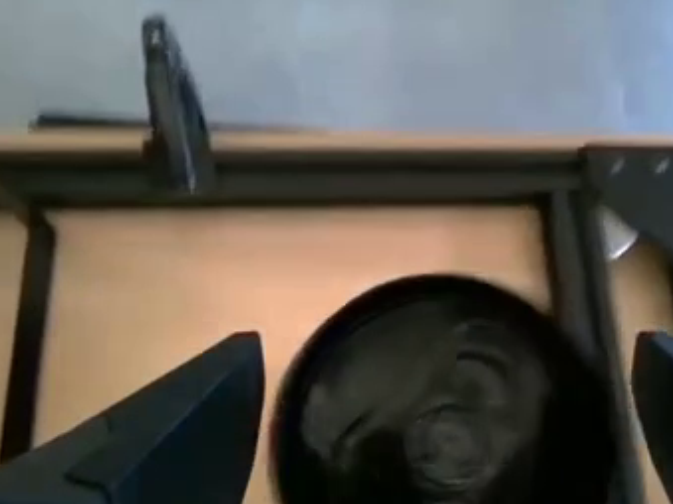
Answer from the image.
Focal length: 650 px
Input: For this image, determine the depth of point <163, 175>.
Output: 26 centimetres
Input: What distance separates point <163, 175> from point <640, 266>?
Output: 20 centimetres
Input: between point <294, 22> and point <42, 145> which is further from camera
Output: Point <294, 22>
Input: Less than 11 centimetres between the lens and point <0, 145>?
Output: Nope
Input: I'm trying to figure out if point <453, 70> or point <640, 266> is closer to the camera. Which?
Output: Point <640, 266>
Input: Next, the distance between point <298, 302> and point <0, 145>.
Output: 13 centimetres
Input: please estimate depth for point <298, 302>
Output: 26 centimetres
